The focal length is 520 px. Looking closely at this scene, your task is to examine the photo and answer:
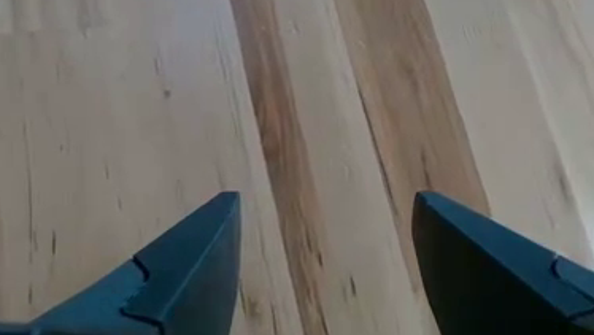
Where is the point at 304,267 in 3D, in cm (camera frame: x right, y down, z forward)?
(0.2, 3.5, 18.6)

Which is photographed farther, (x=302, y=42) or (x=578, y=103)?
(x=578, y=103)

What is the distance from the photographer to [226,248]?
8.9cm

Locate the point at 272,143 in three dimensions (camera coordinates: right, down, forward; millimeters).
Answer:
(-9, -9, 192)

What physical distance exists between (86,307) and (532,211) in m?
0.20

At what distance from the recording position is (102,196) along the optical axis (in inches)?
6.73

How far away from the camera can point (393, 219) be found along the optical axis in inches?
7.87

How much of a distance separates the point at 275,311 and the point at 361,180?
0.190 feet

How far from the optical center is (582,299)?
64mm

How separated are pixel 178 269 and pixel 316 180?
0.12 m

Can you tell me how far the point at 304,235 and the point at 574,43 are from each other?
0.17m

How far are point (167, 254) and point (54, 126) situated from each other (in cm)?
11.7

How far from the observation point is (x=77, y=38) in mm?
178

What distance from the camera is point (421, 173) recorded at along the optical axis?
0.681 feet

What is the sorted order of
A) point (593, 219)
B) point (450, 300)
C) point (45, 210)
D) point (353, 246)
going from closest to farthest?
point (450, 300), point (45, 210), point (353, 246), point (593, 219)

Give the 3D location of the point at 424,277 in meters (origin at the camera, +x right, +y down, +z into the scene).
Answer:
(0.025, 0.021, 0.101)

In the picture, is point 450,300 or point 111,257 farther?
point 111,257

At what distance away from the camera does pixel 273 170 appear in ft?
0.62

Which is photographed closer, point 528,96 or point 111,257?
point 111,257

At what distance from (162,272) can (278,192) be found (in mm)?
119

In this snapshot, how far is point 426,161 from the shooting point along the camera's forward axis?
0.21 metres

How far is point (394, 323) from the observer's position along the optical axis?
7.56 inches

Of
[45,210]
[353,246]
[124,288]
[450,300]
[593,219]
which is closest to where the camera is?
[124,288]
